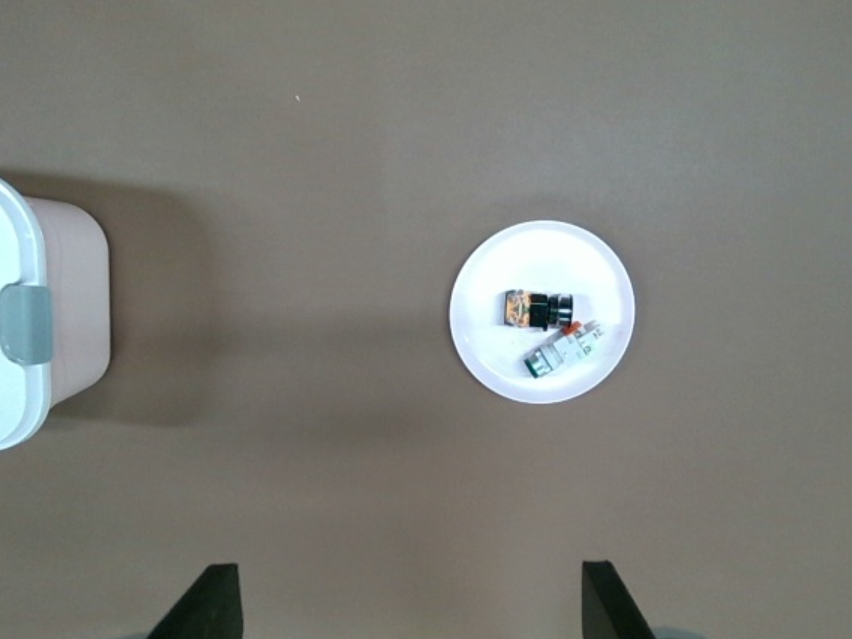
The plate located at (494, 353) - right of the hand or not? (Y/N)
Y.
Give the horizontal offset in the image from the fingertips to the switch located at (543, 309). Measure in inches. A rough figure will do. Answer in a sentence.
The off-center distance of the switch located at (543, 309) from the gripper centerline is 4 in to the right.
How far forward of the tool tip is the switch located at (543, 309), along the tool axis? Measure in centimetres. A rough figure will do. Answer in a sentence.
The approach-axis offset between the TCP and the switch located at (543, 309) is 42 cm.
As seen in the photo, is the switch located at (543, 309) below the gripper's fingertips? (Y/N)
N.
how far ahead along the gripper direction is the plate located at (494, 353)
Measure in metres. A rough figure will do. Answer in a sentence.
Looking down the gripper's axis, the fingertips are behind the plate located at (494, 353) by 0.44 m.
